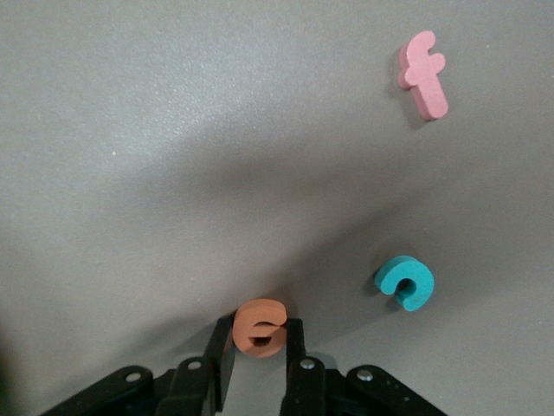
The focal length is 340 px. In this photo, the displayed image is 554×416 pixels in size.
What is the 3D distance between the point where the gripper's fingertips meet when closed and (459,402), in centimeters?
11.0

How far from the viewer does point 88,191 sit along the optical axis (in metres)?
0.138

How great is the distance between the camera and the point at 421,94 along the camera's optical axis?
0.132 m

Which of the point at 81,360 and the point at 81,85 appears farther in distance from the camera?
the point at 81,360

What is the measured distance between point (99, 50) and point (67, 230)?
7.4 cm

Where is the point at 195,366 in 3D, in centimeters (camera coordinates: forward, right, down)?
(11.7, -3.0, 5.4)

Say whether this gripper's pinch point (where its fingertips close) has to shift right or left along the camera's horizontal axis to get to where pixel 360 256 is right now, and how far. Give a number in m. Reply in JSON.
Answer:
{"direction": "right", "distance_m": 0.047}

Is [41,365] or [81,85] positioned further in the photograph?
[41,365]

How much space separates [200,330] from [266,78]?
0.114 m

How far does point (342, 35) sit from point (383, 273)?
101mm

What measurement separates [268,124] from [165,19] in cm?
5.5

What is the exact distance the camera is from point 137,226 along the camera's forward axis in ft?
0.466

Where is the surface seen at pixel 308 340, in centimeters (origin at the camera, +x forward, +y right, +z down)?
(15.9, 1.4, 6.1)

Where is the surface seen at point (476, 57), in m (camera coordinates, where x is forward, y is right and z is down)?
(0.137, 0.081, -0.064)

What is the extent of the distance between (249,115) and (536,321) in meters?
0.171

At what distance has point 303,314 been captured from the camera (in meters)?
0.156

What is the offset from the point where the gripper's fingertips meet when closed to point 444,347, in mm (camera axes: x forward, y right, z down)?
(1, 92, 5)

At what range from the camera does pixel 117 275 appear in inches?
5.74

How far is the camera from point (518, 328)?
0.166 meters

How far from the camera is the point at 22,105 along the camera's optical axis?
0.129 metres

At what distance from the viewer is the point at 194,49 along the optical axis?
0.425 ft

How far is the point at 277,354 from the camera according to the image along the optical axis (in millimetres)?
159

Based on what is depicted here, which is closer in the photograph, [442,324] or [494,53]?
[494,53]

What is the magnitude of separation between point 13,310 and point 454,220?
200mm

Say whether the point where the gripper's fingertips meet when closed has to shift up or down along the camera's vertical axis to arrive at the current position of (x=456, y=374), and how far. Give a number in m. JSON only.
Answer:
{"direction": "down", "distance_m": 0.021}
